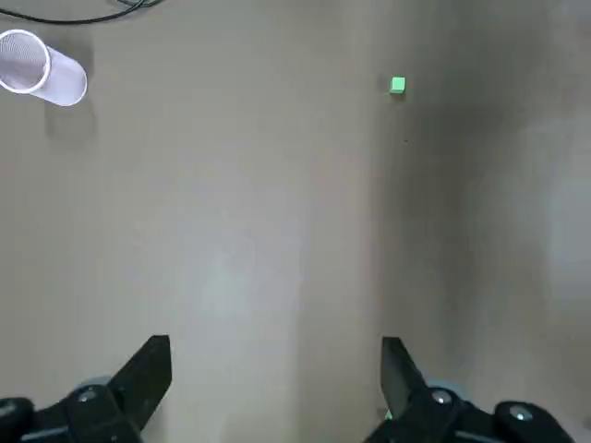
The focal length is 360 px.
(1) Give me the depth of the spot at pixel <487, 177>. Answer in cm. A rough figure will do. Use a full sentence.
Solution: From the viewpoint of this photo, the spot at pixel <487, 177> is 60 centimeters away.
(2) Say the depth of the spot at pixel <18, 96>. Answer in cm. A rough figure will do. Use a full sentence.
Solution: From where the picture was taken, the spot at pixel <18, 96> is about 63 centimeters away.
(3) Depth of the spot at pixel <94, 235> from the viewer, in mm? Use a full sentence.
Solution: Along the camera's viewing axis, the spot at pixel <94, 235> is 646 millimeters out.
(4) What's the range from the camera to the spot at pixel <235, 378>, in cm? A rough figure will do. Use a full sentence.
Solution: The spot at pixel <235, 378> has a depth from the camera of 66 centimeters.
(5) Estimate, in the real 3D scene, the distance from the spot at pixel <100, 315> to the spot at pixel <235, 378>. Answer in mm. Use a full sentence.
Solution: The segment joining the spot at pixel <100, 315> and the spot at pixel <235, 378> has a length of 276 millimeters.
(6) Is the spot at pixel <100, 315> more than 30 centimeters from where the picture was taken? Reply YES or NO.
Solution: YES
